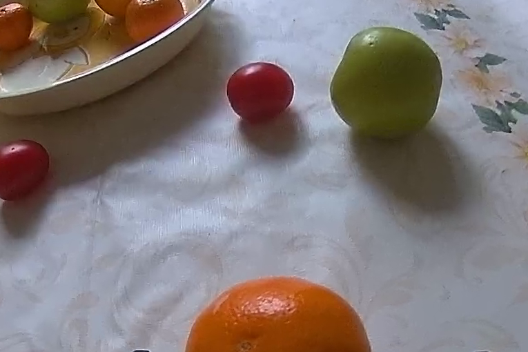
(1) To grasp the green apple near (x=386, y=81), what opening width is needed?
Solution: 4.7 cm
(2) If you stretched a string from the table near (x=136, y=267) straight to the green apple near (x=386, y=81), how long would it be?
Solution: 13.0 cm
